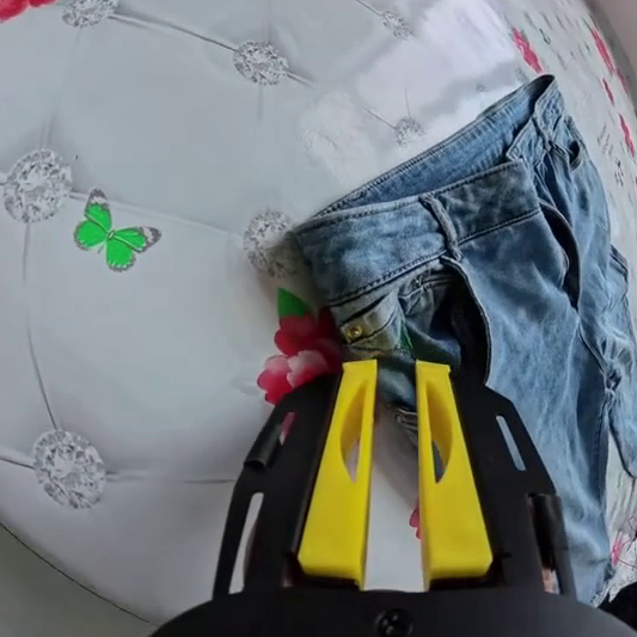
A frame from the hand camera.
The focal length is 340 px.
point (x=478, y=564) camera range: 2in
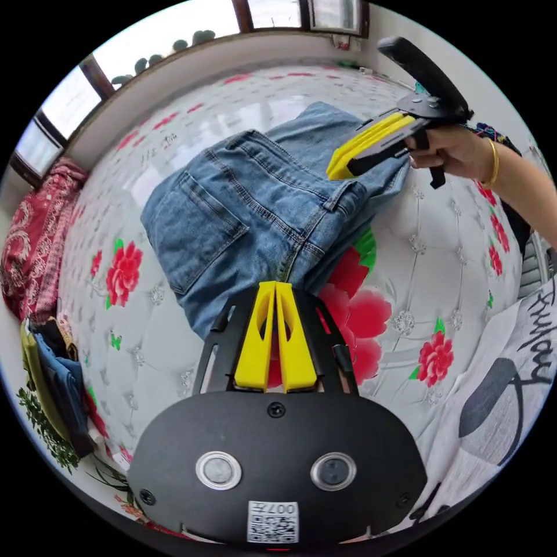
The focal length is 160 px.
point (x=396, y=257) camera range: 7in
